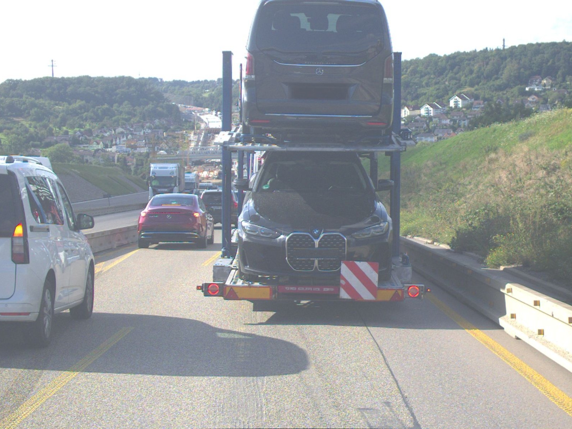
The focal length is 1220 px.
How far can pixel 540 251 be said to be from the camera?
2345 cm

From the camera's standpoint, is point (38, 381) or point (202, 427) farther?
point (38, 381)

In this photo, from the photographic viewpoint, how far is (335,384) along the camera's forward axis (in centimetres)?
973

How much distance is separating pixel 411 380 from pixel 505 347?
2.36 metres

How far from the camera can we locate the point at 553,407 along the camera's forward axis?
863cm

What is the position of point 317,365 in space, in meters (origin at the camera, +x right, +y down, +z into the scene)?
(0.27, 1.31, 10.69)

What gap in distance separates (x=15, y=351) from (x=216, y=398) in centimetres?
328

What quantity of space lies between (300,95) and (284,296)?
2.38 m

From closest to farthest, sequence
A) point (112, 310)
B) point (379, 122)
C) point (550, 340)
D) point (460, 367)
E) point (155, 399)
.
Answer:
point (155, 399), point (460, 367), point (550, 340), point (379, 122), point (112, 310)

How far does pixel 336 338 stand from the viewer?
12787mm

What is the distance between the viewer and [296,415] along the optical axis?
8380 mm

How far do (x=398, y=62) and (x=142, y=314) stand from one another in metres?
4.38

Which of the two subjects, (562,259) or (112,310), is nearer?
(112,310)

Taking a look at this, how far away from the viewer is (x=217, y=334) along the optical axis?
13.0 m

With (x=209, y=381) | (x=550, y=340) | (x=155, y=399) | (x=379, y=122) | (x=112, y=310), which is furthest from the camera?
(x=112, y=310)

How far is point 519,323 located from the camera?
42.5ft

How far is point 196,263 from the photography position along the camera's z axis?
25.4 m

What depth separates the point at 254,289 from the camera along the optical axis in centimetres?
1376

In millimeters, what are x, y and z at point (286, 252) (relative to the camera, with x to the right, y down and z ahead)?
(10, 428, 13806)

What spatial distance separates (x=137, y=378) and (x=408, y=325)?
15.1ft

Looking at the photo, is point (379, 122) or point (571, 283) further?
point (571, 283)

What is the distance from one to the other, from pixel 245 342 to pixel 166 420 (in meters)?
4.35

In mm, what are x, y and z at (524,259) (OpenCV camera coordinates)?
(4625, 870, 23764)
